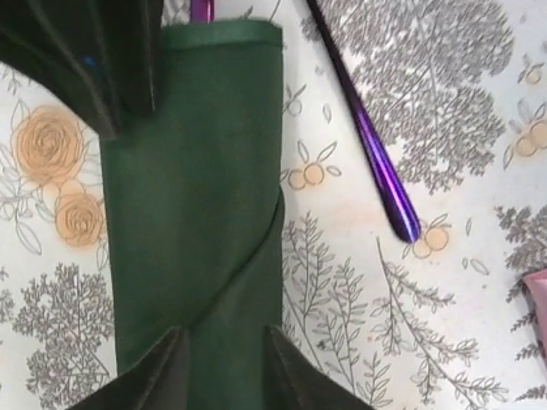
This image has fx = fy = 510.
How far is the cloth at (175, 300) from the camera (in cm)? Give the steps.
True size ≈ 7.4 cm
Edges: (115, 300), (281, 300)
Size in the image = 281 - 115 = 166 px
Distance from the camera = focal length * true size / size in the image = 510 * 7.4 / 166 = 22.7 cm
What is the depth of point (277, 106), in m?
0.22
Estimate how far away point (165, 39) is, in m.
0.20
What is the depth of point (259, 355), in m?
0.21
